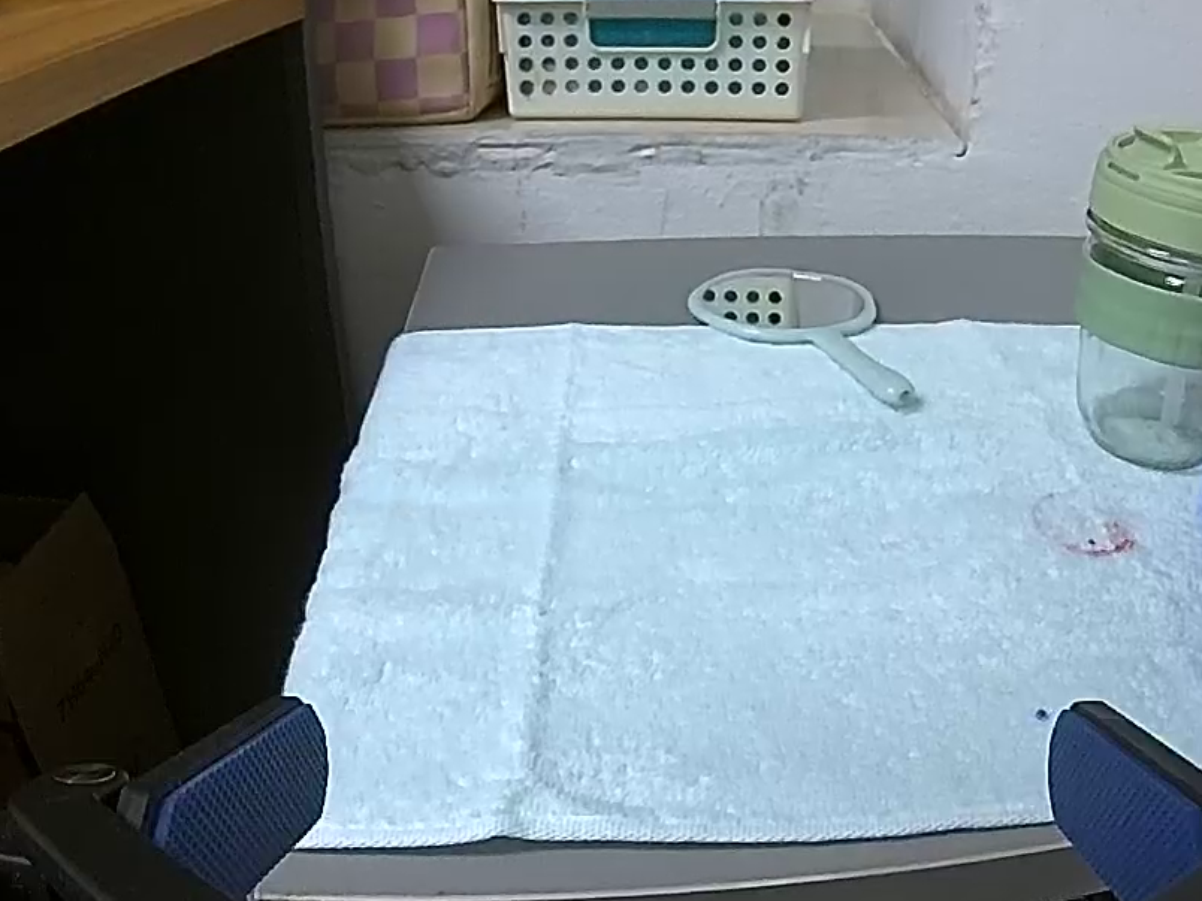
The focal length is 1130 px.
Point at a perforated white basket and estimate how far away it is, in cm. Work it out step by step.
Pixel: (577, 53)
Opposite edges: (504, 58), (806, 58)
Size in pixels = 806 - 504 = 302 px
Physical size ≈ 19.6 cm
Distance from the camera = focal length · physical size / size in pixels = 1130 · 19.6 / 302 = 73.3 cm
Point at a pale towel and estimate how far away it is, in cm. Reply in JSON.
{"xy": [636, 579], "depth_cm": 35.8}
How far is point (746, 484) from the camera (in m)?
0.41
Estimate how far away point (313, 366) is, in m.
0.72
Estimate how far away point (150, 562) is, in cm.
80.1
